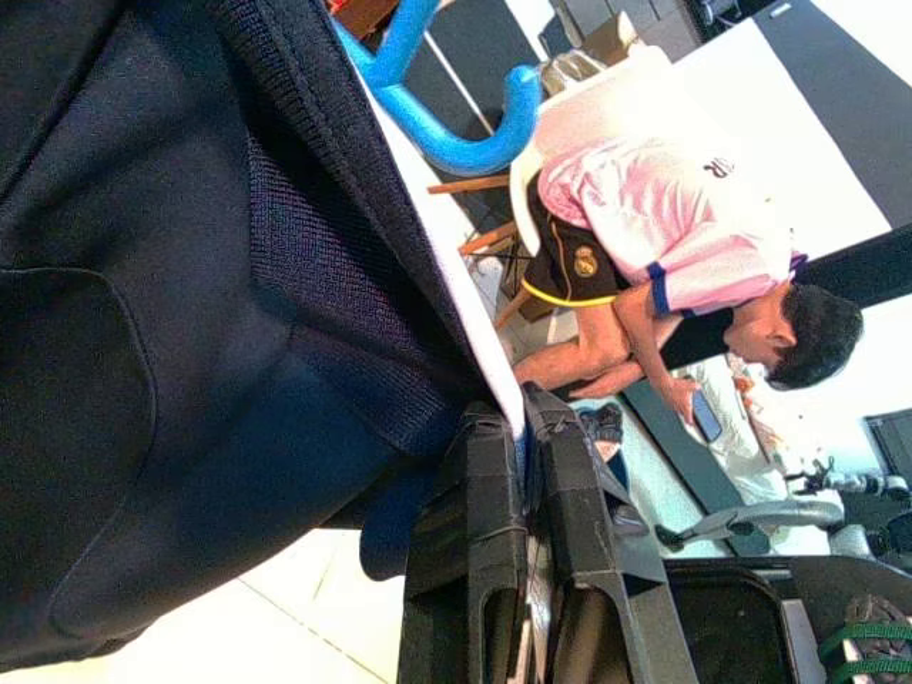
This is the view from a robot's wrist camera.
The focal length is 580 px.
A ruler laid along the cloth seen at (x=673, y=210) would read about 43.1 centimetres.
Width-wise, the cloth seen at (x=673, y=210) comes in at 28.6 centimetres.
